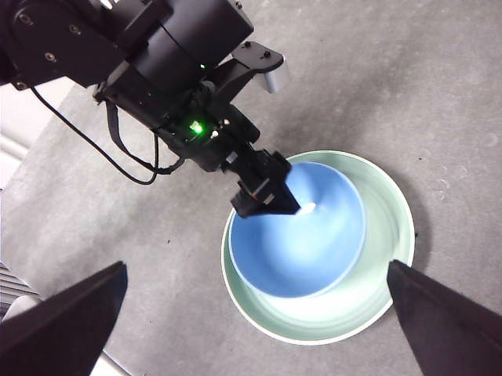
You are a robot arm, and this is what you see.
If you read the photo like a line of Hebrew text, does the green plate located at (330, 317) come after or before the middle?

before

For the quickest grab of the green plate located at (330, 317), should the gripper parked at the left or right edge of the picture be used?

right

